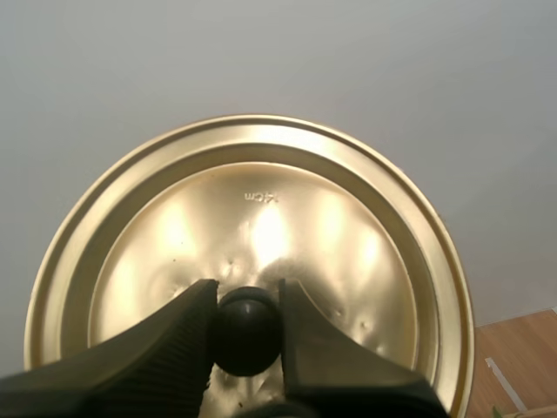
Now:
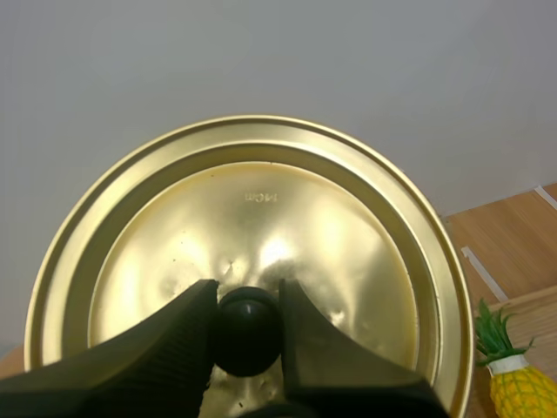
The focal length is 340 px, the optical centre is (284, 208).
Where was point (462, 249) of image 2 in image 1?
[486, 358]
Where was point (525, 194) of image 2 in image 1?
[543, 313]
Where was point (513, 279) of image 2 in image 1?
[532, 391]
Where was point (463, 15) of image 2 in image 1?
[461, 201]
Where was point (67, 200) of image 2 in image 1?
hidden
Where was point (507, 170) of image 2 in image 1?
[521, 293]
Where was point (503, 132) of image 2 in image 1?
[509, 267]
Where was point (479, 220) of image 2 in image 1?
[501, 334]
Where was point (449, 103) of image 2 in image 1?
[460, 249]
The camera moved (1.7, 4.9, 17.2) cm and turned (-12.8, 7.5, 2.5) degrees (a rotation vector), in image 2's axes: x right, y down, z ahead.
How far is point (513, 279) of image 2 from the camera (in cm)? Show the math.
Same point in image 1: (532, 391)
Lens distortion: small
Corrected for the turn = (532, 391) rotated by (12.8, -7.5, -2.5) degrees = (458, 284)
Disparity in x = 458 - 513 = -55 px
Pixels from centre = 458 - 284 = 174 px
Depth = (focal length * move right - pixels from centre * move ahead) / disparity = (340 * 1.7 - 174 * 17.2) / (-55) = (578 - 2992.8) / (-55) = -2414.8 / (-55) = 43.9 cm
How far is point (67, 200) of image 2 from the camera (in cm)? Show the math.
Same point in image 1: hidden, so can't triangulate
Estimated depth: about 32.3 cm
